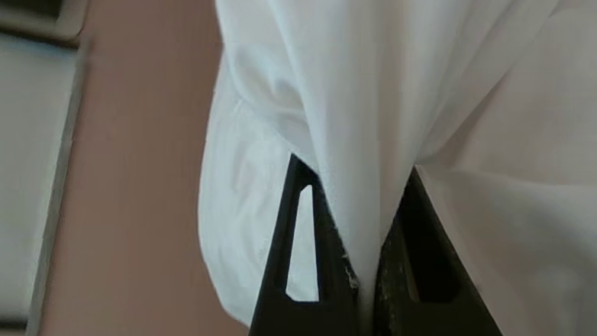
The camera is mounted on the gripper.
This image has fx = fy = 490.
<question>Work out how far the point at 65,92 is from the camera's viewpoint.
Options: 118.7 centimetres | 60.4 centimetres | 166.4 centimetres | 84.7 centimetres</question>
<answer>166.4 centimetres</answer>
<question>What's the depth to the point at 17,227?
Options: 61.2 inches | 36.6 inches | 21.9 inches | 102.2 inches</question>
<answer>61.2 inches</answer>
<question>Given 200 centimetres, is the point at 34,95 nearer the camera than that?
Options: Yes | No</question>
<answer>Yes</answer>
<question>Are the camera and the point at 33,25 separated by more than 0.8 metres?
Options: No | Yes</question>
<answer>Yes</answer>
